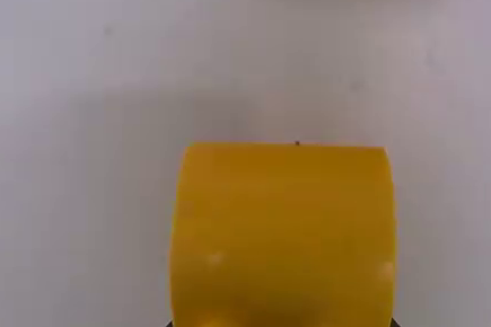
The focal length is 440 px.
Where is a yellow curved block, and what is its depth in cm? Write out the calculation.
Position in the image: (282, 245)
Endpoints: (171, 288), (394, 288)
Apparent span = 394 - 171 = 223 px
True span ≈ 3.4 cm
Distance = focal length · true span / apparent span = 440 · 3.4 / 223 = 6.7 cm
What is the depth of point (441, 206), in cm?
10.2
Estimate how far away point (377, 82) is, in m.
0.095
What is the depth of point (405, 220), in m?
0.104
